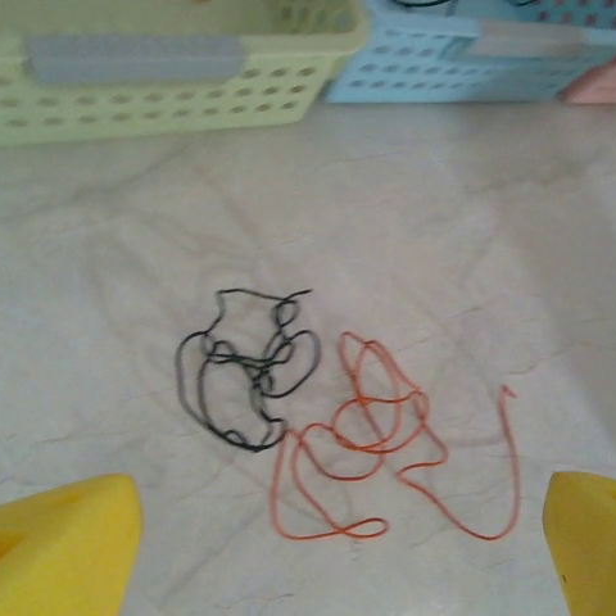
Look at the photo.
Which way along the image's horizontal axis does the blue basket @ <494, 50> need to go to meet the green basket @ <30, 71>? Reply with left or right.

left

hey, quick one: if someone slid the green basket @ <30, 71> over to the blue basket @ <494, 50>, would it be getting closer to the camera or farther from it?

farther

